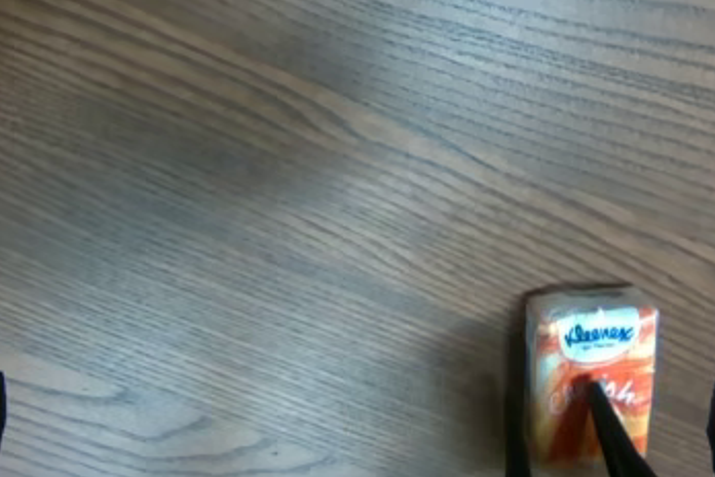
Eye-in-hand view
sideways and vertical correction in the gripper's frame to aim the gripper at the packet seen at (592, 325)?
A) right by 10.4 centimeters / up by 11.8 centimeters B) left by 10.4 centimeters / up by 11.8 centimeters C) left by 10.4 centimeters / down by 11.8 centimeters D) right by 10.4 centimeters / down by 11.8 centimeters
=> D)
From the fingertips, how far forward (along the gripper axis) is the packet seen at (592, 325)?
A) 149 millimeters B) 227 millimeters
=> A)
